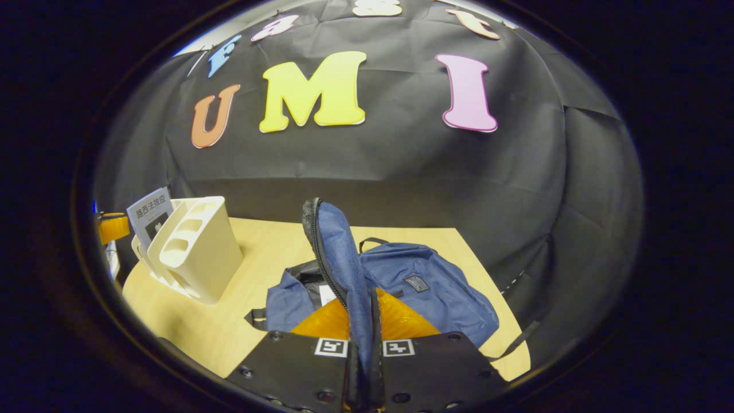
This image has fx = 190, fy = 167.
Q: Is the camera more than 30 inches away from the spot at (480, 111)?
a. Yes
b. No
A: b
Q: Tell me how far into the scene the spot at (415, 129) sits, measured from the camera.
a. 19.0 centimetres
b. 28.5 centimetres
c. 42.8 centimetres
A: c
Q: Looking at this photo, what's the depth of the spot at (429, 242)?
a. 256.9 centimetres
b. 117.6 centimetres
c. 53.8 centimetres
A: c
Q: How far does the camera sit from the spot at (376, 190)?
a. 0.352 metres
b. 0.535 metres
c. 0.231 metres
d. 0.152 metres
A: b
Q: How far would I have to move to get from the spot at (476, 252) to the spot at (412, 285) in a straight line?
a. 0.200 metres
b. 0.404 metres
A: b
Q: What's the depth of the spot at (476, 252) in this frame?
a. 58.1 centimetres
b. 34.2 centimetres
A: a
